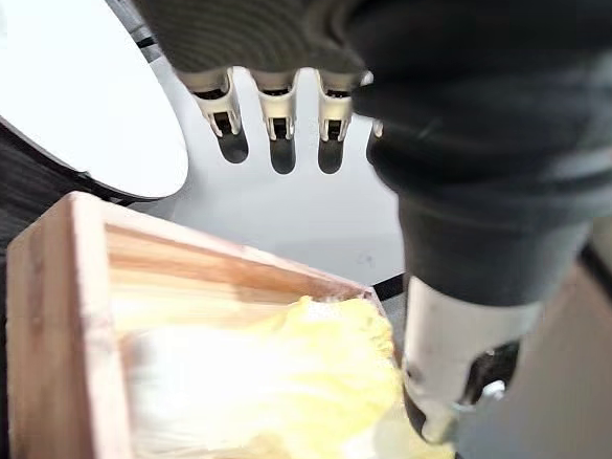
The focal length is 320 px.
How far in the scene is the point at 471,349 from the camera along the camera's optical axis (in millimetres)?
88

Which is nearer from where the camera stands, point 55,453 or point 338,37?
point 338,37

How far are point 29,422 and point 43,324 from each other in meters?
0.036

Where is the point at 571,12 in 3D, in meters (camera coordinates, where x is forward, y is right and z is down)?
(0.042, 0.035, -0.029)

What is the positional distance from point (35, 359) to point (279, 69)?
13.8 cm

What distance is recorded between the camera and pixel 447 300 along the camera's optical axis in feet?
0.266

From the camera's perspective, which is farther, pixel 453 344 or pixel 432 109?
pixel 453 344

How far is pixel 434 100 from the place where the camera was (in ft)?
0.178

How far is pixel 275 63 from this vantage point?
0.081 meters

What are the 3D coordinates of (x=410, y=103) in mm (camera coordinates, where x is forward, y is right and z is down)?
(57, 19, -22)

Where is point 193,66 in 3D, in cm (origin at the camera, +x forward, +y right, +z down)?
(8.8, -3.0, -4.3)

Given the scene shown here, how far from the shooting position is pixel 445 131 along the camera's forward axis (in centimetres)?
5.6

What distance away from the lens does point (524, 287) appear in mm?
72

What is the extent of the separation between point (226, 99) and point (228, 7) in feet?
0.214

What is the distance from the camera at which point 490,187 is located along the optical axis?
59mm

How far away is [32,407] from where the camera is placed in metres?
0.118

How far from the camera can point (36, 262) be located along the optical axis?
137 mm

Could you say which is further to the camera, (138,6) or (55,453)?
(55,453)

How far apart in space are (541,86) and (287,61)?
55 mm

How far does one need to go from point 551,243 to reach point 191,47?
93mm
